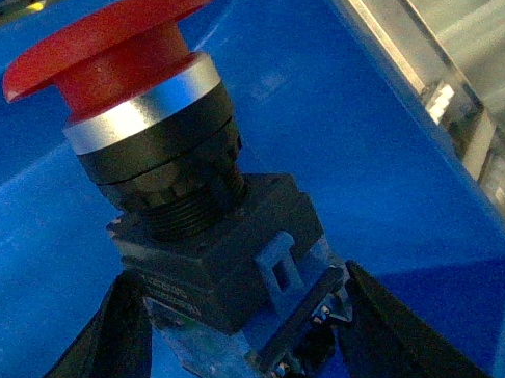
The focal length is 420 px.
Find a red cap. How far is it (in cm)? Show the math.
Pixel: (128, 47)
Edge pixels: (93, 14), (134, 95)
Span in the image = sqrt((134 - 93)^2 + (95 - 14)^2) = 91 px
Real span: about 1.4 cm
Depth = focal length * real span / span in the image = 420 * 1.4 / 91 = 6.5 cm
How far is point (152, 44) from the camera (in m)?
0.07
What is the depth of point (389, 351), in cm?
7.3
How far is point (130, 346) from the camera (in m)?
0.07
